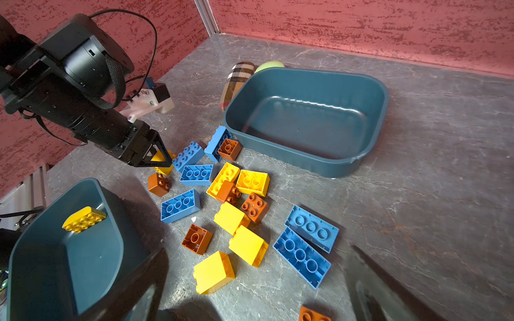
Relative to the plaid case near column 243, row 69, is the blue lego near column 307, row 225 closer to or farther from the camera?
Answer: Closer.
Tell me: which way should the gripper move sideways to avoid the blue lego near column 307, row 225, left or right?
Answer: Left.
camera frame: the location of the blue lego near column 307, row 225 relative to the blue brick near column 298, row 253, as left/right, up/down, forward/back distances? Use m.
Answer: 0.017 metres right, 0.026 metres up, 0.020 metres forward.
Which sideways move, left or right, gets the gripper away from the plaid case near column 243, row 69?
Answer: Right.
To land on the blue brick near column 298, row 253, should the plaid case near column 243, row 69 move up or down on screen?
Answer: Down.
